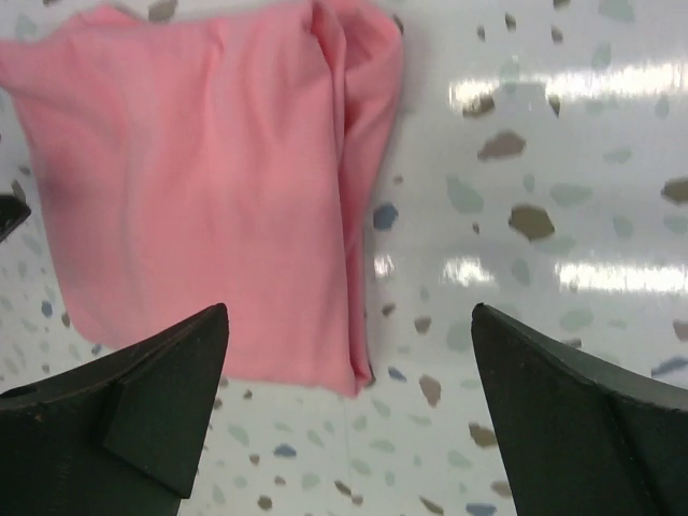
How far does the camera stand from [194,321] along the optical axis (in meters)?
0.121

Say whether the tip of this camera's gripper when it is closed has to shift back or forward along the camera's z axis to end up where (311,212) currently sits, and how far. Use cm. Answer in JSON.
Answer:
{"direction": "forward", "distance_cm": 5.1}

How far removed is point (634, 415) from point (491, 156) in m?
0.151

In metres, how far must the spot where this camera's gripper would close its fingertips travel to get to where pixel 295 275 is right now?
0.073

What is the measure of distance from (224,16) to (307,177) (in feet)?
0.290

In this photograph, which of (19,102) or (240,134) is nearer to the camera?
(240,134)

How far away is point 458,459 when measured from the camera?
0.254 meters

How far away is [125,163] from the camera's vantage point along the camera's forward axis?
0.246m

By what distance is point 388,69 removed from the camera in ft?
0.619

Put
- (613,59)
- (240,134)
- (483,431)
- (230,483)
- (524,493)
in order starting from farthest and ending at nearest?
(230,483), (483,431), (240,134), (613,59), (524,493)

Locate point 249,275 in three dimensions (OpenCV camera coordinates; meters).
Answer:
(-0.055, 0.006, 0.225)

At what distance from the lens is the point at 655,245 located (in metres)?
0.184

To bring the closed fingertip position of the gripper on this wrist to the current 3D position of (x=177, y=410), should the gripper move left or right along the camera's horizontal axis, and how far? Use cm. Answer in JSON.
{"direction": "left", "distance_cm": 4.3}

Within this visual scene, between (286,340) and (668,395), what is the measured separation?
0.612 feet

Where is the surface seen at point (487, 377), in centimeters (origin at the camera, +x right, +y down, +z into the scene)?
(4.2, 3.5, 13.2)

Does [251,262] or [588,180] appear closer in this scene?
[588,180]

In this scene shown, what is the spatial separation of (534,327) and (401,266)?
0.243 feet

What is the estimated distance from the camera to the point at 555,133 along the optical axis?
0.183 m

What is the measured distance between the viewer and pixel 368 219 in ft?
0.734

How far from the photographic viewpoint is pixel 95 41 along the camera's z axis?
219 millimetres

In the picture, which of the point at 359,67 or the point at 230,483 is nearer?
the point at 359,67

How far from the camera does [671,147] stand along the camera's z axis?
6.73 inches

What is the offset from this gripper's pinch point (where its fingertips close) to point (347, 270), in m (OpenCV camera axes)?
(-0.001, -0.015, 0.072)

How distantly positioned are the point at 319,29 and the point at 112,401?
165 millimetres

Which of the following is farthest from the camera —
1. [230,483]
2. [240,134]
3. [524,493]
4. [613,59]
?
[230,483]

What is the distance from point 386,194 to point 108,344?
0.228 m

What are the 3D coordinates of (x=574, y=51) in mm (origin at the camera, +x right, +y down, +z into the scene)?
(91, -88, 171)
